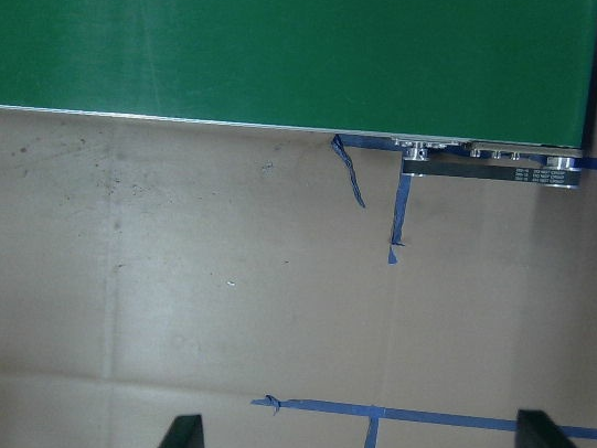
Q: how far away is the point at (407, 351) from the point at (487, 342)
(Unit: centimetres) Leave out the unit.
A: 7.1
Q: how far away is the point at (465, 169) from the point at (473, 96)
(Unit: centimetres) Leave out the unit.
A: 5.2
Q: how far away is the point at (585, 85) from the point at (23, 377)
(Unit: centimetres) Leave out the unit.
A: 52.9
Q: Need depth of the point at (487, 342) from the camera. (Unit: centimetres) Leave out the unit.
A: 44.6
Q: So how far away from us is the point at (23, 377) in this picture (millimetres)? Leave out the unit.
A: 480
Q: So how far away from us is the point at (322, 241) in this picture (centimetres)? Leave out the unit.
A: 44.7
